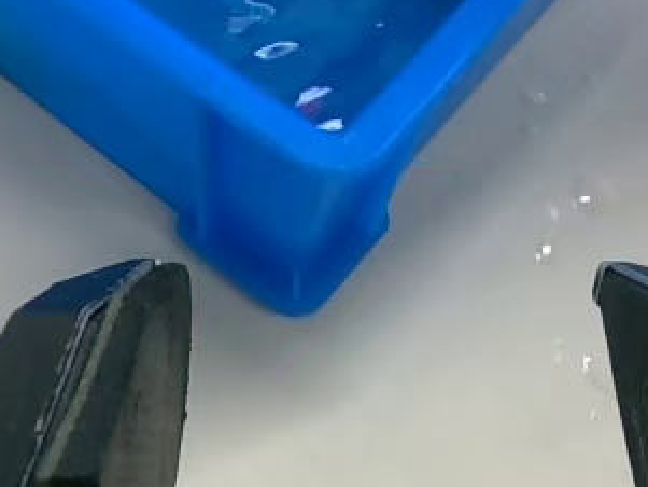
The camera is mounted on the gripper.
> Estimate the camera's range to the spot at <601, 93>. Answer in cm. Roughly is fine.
26 centimeters
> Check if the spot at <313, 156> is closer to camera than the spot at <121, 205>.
Yep
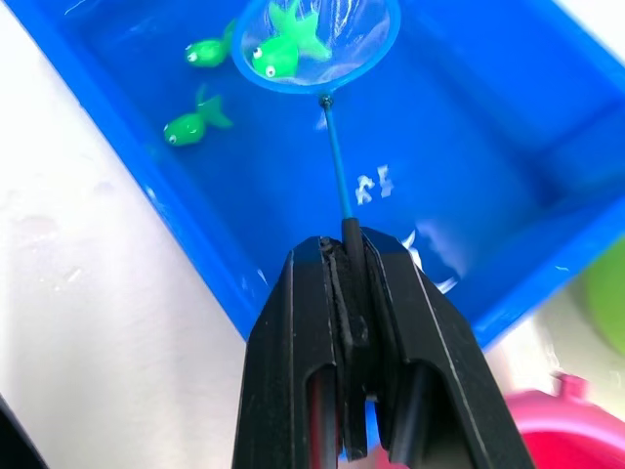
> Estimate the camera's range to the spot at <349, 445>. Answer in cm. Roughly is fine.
7 centimeters
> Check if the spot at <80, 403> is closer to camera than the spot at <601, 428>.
Nope
